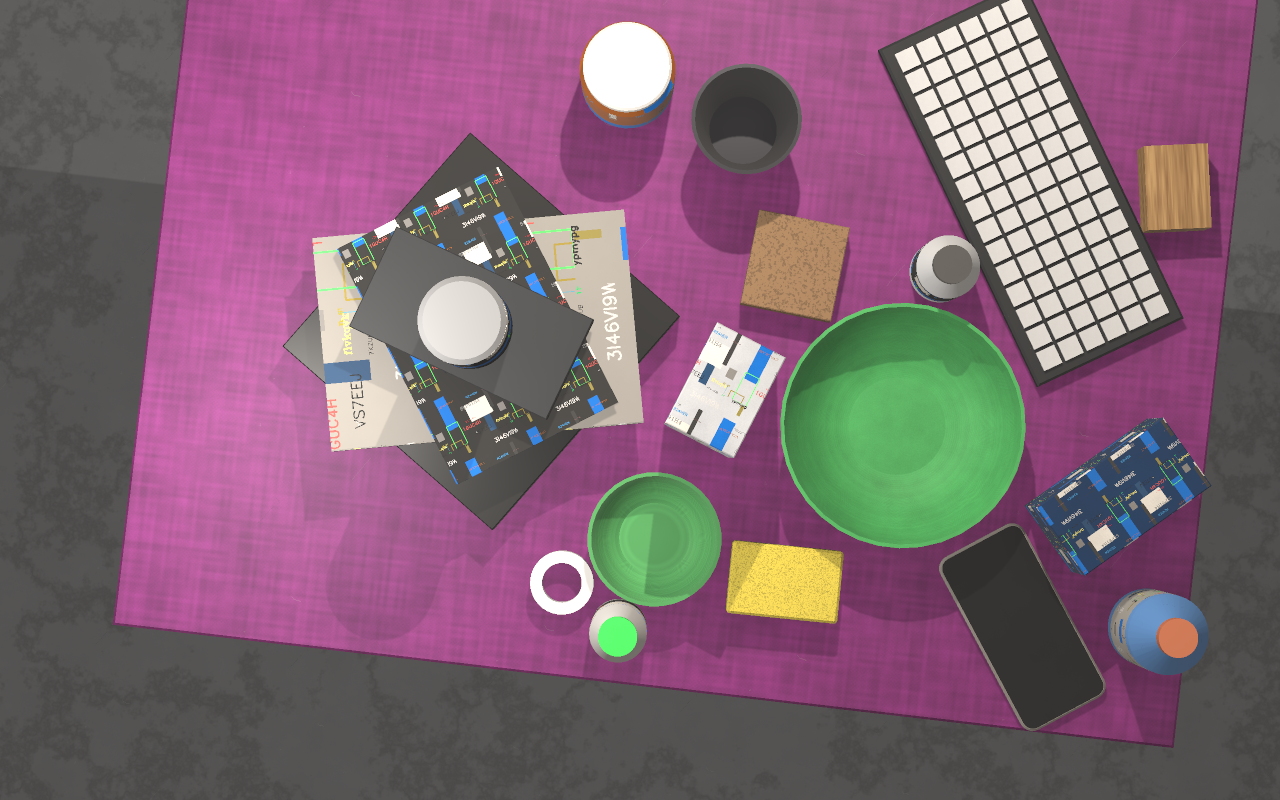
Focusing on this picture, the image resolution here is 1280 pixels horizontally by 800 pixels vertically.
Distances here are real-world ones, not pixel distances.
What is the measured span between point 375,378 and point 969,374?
1.560 feet

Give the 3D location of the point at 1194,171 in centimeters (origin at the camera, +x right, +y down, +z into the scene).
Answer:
(44.3, -18.3, 254.3)

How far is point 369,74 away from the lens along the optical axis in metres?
2.580

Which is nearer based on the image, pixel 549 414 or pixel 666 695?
pixel 549 414

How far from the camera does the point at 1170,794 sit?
3.375m

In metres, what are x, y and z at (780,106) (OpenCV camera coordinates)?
(0.112, -0.234, 2.539)

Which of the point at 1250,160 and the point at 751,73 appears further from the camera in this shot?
the point at 1250,160

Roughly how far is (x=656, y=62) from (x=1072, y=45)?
0.357 meters

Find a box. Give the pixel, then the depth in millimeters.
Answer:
(1118,495), 2492 millimeters

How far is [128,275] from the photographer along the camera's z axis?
338.5cm

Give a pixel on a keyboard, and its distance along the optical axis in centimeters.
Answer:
(1030,185), 256.2 centimeters

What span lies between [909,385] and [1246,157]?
0.952 metres

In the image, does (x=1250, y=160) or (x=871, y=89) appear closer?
(x=871, y=89)

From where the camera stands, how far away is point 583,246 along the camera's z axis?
2.512 meters

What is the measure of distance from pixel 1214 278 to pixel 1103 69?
0.629 ft

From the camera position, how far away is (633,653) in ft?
8.077

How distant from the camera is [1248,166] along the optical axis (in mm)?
3386

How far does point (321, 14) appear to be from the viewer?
2.581m

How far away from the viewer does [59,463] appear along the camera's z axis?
338.2 cm
